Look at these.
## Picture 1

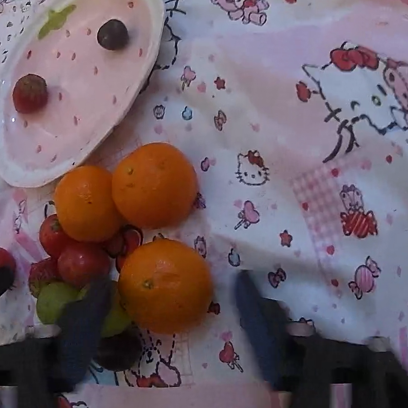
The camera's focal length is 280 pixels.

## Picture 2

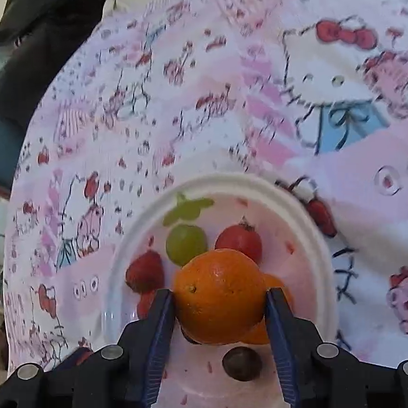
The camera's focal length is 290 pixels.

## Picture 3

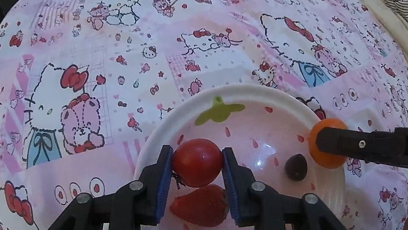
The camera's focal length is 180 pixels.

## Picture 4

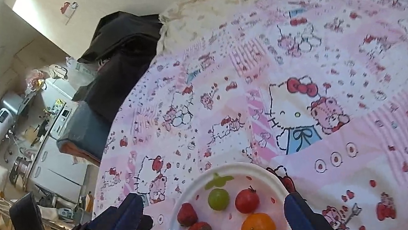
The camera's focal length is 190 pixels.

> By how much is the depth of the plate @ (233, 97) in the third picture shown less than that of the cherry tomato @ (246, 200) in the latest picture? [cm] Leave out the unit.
7.2
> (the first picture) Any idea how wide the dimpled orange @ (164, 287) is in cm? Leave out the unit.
4.1
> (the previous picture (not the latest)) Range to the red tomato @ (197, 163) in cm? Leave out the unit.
10.4
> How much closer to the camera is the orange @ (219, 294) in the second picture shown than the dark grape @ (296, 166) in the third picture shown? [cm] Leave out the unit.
3.2
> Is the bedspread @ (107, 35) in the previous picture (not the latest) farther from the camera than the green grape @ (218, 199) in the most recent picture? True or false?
false
